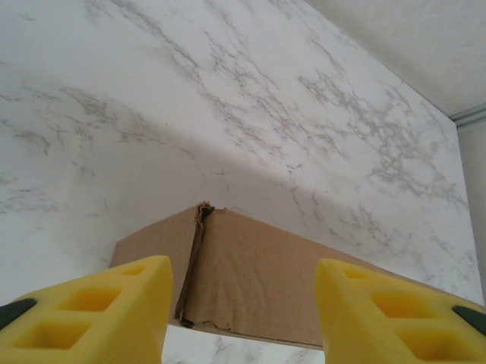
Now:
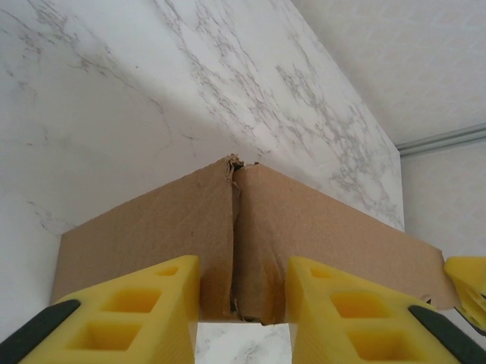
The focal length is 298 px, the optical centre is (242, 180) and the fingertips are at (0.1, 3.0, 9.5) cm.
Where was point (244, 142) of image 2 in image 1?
[273, 163]
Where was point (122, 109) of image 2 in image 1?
[160, 165]
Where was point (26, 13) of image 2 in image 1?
[77, 110]
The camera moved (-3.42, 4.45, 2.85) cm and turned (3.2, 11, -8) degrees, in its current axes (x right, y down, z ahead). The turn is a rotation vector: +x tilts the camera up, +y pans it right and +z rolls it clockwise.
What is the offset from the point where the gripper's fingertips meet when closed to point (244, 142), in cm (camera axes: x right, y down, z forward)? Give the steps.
Match in image 1: (273, 163)
Lens distortion: small
With the camera's turn undone = (273, 163) rotated by (-3.2, -11, 8) degrees = (217, 180)
Disparity in y = 180 - 142 = 38 px
Pixels from centre = 180 - 180 = 0 px
Depth = (focal length * move down - pixels from centre * move ahead) / disparity = (298 * 4.45 - 0 * 2.85) / 38 = (1326.1 - 0) / 38 = 1326.1 / 38 = 34.9 cm
Right of the camera = (x - centre x) * depth / focal length = (244 - 242) * 34.9 / 298 = 0.2 cm
Down from the camera = (y - centre y) * depth / focal length = (142 - 180) * 34.9 / 298 = -4.5 cm
From the fingertips = (right, down, depth) - fingertips = (0.2, -4.5, 34.9) - (0.1, 3.0, 9.5) = (0.1, -7.5, 25.4) cm
If I closed now, would that point be between the fingertips? no
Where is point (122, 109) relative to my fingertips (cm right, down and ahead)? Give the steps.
Match in image 1: (160, 165)
Lens distortion: small
With the camera's turn undone = (160, 165) rotated by (-3.2, -11, 8) degrees = (97, 165)
Disparity in y = 165 - 109 = 56 px
Pixels from centre = 165 - 180 = -15 px
Depth = (focal length * move down - pixels from centre * move ahead) / disparity = (298 * 4.45 - (-15) * 2.85) / 56 = (1326.1 - (-42.75)) / 56 = 1368.85 / 56 = 24.4 cm
Right of the camera = (x - centre x) * depth / focal length = (122 - 242) * 24.4 / 298 = -9.8 cm
Down from the camera = (y - centre y) * depth / focal length = (109 - 180) * 24.4 / 298 = -5.8 cm
From the fingertips = (right, down, depth) - fingertips = (-9.8, -5.8, 24.4) - (0.1, 3.0, 9.5) = (-9.9, -8.8, 14.9) cm
If I closed now, would that point be between the fingertips? no
